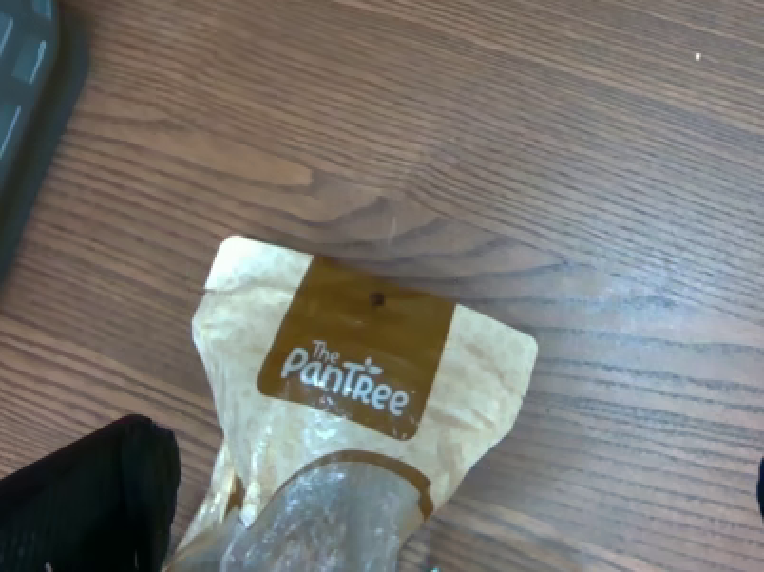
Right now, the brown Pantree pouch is 163 mm from the gripper tips.
